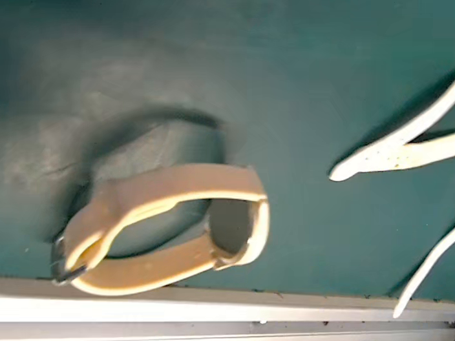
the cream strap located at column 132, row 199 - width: 7 cm
